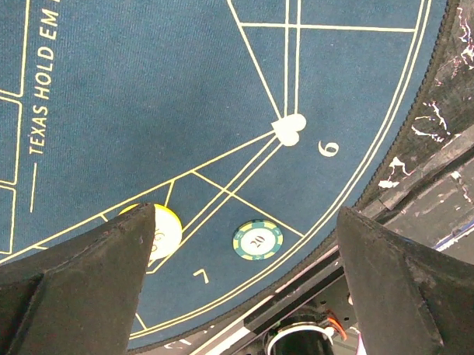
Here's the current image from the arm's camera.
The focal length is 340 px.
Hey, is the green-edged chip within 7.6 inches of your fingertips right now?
Yes.

